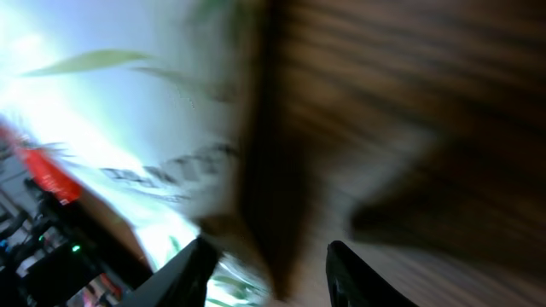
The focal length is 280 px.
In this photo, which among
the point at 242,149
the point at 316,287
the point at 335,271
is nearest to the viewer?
the point at 335,271

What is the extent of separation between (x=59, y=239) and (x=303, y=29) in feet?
1.346

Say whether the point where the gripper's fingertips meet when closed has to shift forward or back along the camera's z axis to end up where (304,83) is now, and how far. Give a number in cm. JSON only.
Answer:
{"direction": "back", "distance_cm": 1.8}

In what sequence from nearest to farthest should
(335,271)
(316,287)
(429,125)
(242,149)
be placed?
(429,125), (335,271), (242,149), (316,287)

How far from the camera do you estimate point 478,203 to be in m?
0.066

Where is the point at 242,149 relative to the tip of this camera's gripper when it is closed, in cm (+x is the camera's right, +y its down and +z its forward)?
(-1.1, -3.6, 1.3)

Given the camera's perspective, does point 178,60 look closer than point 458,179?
No

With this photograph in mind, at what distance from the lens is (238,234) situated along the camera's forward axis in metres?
0.132

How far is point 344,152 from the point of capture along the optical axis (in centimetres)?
8.0

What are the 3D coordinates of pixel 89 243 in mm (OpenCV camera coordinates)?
(-226, 114, 342)

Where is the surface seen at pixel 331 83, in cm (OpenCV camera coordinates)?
(1.6, -1.8, 7.1)

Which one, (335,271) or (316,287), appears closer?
(335,271)

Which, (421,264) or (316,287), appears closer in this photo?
(421,264)

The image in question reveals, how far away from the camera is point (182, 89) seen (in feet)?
0.330

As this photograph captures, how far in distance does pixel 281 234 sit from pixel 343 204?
1.67 inches

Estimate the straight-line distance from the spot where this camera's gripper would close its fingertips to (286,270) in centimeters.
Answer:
5.0

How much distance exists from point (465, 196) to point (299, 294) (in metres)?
0.104

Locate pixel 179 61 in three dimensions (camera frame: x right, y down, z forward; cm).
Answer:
(-3.1, -3.1, 9.5)

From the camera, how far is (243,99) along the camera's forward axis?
94 millimetres

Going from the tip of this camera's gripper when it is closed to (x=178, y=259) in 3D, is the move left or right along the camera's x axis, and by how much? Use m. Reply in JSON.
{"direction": "left", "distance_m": 0.025}

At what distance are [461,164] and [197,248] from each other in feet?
0.241

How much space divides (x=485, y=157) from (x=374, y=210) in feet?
0.112

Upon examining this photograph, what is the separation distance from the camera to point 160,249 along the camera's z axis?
0.536 feet

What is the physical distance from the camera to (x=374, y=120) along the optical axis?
70 mm

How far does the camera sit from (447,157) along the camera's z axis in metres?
0.065

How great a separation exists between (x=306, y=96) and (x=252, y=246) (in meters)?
0.088

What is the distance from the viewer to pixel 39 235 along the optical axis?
13.60 inches
